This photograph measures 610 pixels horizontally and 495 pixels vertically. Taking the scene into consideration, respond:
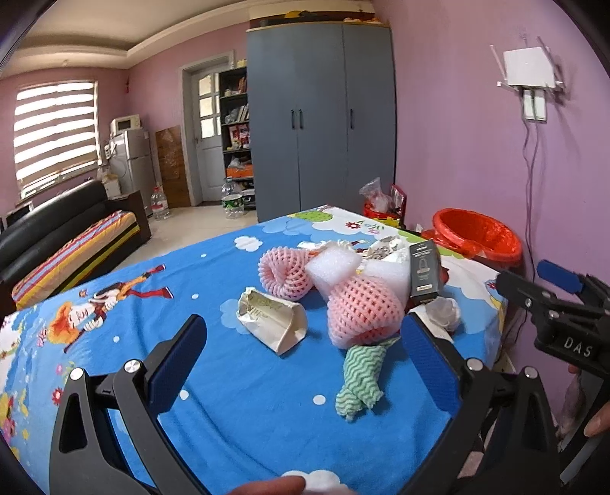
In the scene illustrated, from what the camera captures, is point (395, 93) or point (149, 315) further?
point (395, 93)

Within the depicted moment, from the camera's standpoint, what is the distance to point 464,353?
22.4 centimetres

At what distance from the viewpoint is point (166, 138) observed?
2.63 m

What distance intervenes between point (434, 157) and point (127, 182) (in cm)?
342.1

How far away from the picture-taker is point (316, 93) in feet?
5.09

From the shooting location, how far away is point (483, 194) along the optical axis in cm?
63.1

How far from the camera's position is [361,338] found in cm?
23.0

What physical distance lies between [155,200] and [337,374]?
326.4 cm

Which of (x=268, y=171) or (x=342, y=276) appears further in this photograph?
(x=268, y=171)

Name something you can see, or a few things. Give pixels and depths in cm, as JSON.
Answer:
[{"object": "blue cartoon tablecloth", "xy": [228, 361], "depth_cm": 25.0}, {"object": "black box", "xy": [425, 272], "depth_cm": 27.6}, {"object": "purple wall", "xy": [476, 133], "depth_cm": 60.4}, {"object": "green wavy cloth", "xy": [360, 380], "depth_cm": 19.4}, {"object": "crumpled cream paper bag", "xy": [272, 320], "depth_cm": 28.5}, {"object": "grey wardrobe", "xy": [320, 114], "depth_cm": 163.4}]

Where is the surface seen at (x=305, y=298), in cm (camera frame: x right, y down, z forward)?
(0.2, 7.3, 35.5)

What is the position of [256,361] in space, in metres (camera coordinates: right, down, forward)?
(-0.056, 0.131, 0.253)

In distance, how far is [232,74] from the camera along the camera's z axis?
2001mm

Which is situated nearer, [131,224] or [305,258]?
[305,258]

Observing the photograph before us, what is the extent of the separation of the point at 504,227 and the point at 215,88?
135.17 inches

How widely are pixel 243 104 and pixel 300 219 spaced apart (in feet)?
7.62

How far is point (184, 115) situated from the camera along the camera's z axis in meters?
2.51

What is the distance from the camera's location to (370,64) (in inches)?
54.24
